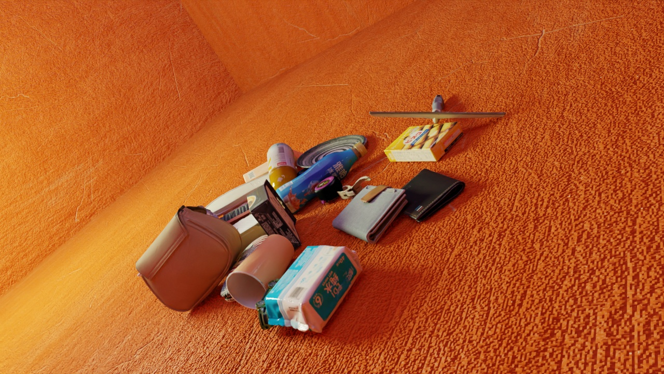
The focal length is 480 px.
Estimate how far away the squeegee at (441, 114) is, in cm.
99.2
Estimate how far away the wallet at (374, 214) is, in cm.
80.1
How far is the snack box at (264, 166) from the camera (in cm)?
129.6
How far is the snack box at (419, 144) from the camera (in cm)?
92.7
